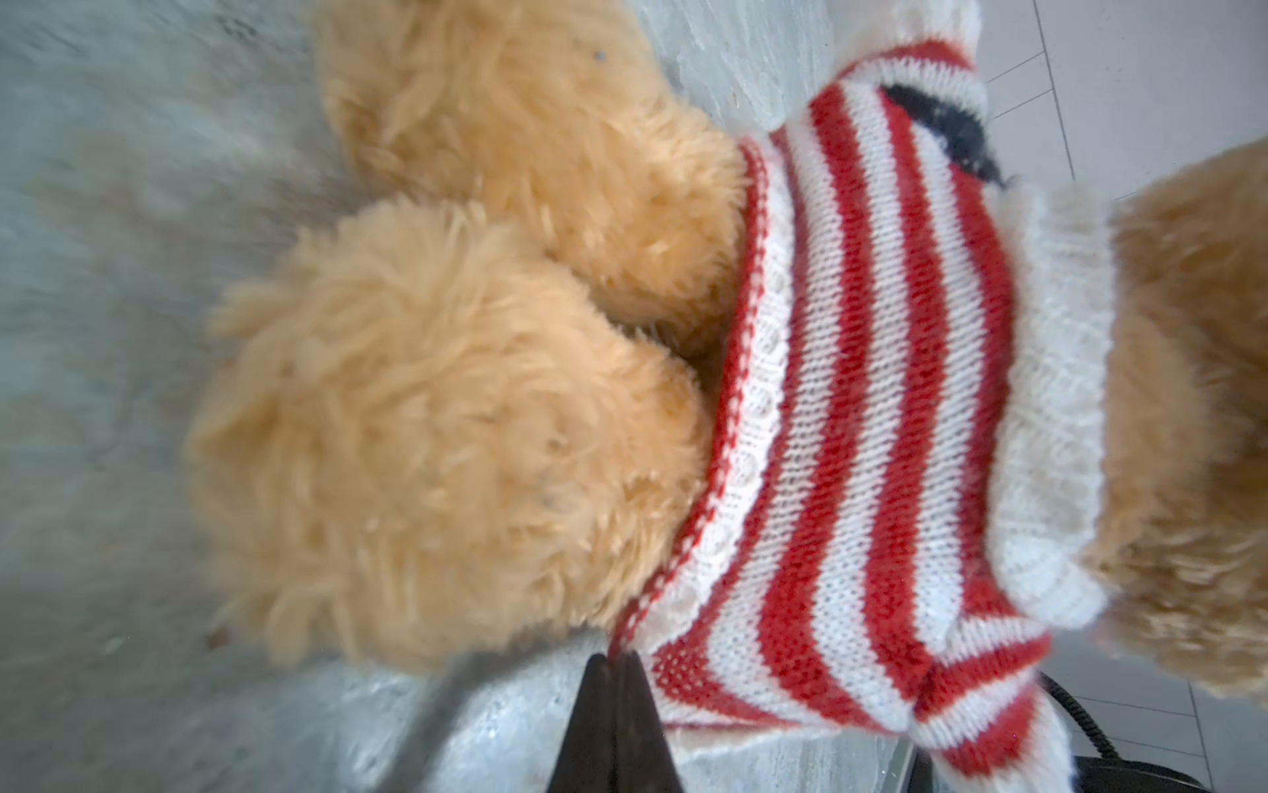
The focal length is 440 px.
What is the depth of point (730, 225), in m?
0.086
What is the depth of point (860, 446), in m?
0.082
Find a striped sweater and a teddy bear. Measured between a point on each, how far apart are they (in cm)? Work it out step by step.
Striped sweater: pixel (860, 593), depth ≈ 8.4 cm
Teddy bear: pixel (799, 403), depth ≈ 8.5 cm
Difference in the image plane ≈ 3.5 cm
Depth difference = 8.5 - 8.4 = 0.1 cm
Straight-line distance = sqrt(difference in the image plane^2 + depth difference^2) = sqrt(3.5^2 + 0.1^2) = 3.5 cm
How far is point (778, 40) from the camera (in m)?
0.355
